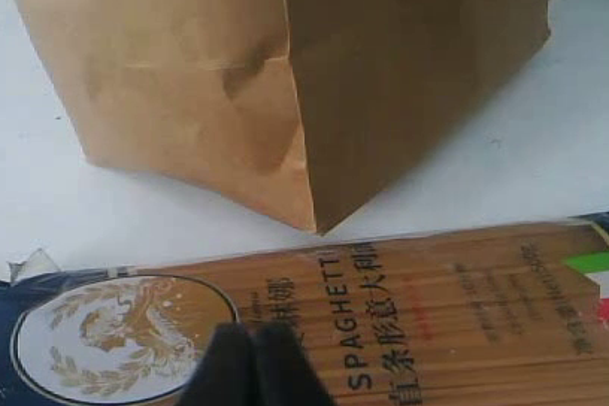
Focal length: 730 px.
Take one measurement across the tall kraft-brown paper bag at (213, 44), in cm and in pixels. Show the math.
Real size ≈ 21.6 cm
Opposite edges: (35, 44), (541, 44)
Apparent size = 541 − 35 = 506 px
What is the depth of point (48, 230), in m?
0.291
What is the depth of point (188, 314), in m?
0.235
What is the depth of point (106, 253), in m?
0.279
